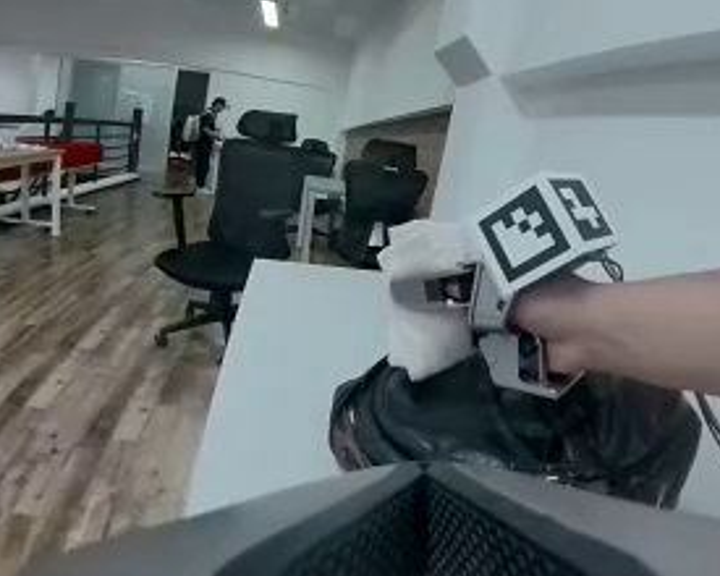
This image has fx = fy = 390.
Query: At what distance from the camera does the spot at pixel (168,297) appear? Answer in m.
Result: 2.420 m
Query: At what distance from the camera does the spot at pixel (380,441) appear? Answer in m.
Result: 0.329 m
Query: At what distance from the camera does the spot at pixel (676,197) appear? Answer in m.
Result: 0.816 m
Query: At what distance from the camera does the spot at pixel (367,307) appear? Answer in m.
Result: 0.718 m
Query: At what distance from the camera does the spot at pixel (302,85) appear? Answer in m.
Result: 5.257 m
